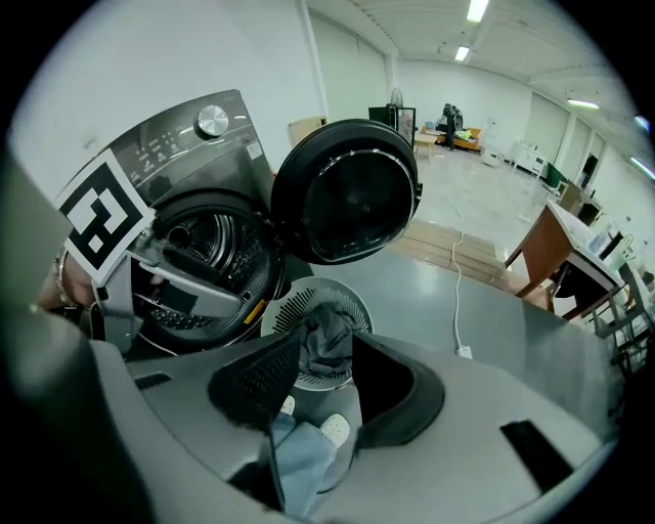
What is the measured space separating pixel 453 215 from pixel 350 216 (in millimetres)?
1749

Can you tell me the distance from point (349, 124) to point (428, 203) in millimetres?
1854

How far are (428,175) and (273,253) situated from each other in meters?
2.865

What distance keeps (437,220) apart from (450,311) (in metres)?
1.184

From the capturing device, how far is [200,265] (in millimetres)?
185

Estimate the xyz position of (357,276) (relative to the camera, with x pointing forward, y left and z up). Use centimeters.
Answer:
(82.1, -16.5, -9.7)

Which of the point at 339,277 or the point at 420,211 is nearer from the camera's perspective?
the point at 339,277

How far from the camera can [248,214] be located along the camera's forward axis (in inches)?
14.42

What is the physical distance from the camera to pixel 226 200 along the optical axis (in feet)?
0.996

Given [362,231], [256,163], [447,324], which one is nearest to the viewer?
[256,163]

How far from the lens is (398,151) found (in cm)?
32.1

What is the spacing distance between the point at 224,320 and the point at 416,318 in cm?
77.1

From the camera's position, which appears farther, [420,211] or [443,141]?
[443,141]

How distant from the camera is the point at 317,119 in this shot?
1.326 metres

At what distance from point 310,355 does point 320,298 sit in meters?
0.227

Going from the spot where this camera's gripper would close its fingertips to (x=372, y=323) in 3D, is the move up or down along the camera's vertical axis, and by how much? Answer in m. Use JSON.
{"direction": "down", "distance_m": 0.121}

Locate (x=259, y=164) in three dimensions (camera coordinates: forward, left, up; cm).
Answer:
(33.1, 16.9, 23.7)

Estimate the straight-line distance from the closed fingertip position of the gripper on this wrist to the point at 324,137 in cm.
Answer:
35.1

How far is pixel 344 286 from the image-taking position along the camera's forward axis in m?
0.485

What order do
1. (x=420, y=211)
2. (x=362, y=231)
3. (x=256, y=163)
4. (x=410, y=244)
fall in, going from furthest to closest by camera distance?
(x=420, y=211), (x=410, y=244), (x=362, y=231), (x=256, y=163)

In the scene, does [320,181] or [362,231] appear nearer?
[320,181]

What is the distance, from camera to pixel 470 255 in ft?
2.967

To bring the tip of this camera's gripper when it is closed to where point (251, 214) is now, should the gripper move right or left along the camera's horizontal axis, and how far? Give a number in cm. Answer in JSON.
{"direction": "left", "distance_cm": 19.3}

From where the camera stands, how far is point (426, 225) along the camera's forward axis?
122.8 cm

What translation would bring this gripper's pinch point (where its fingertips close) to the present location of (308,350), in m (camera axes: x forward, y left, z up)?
(0.403, 0.061, -0.279)

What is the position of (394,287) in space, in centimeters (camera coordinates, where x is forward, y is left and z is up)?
(74.7, -34.5, -14.4)

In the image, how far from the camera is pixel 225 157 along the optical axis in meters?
0.252
